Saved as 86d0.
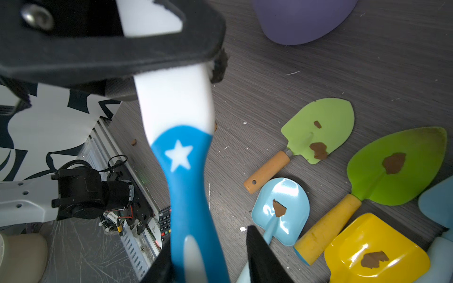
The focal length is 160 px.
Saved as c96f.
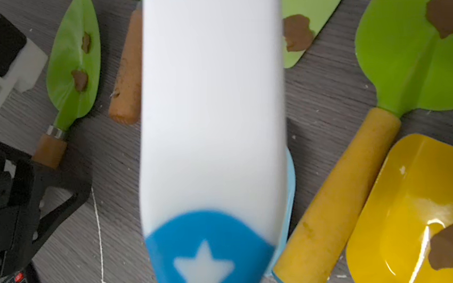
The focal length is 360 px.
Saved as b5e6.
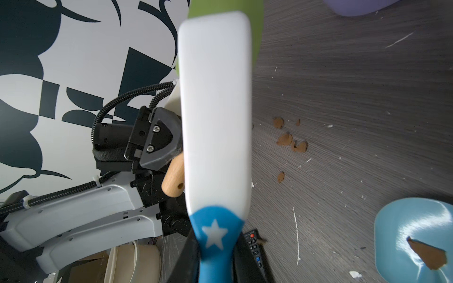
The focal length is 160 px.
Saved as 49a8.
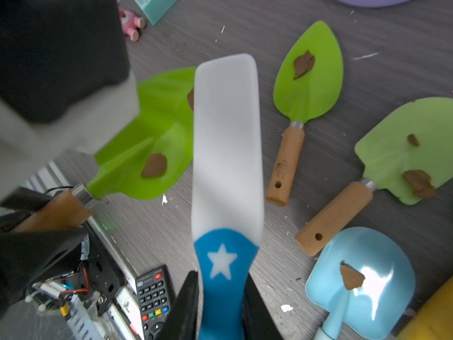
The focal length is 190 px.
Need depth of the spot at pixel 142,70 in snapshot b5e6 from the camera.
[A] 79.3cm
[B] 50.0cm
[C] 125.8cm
B
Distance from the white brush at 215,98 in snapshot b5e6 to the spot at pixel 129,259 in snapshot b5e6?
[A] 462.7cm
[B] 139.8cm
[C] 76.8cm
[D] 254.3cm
C
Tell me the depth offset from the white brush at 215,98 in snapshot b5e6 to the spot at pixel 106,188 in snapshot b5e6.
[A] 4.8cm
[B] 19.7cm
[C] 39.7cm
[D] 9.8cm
B
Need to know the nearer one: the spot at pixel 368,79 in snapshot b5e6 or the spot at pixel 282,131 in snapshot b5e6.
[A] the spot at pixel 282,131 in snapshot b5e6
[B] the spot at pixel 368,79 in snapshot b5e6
B
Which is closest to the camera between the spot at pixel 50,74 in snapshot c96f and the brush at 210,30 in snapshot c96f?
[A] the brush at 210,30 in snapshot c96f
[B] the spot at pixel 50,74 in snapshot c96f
A
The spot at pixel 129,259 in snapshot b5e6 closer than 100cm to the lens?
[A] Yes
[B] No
A
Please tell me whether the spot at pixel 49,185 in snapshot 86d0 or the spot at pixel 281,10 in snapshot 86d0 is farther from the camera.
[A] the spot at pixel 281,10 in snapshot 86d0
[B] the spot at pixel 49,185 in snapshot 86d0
B
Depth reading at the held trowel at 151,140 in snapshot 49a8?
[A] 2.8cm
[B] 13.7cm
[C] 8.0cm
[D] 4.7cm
B
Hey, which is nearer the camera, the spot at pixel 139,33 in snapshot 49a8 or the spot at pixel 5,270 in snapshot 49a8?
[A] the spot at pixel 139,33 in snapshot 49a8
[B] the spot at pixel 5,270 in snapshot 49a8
B
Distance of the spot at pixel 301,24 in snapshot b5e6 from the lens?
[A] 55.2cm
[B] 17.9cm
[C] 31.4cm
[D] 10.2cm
C
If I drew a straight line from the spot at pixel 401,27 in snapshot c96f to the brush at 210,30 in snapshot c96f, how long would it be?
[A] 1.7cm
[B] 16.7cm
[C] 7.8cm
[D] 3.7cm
B
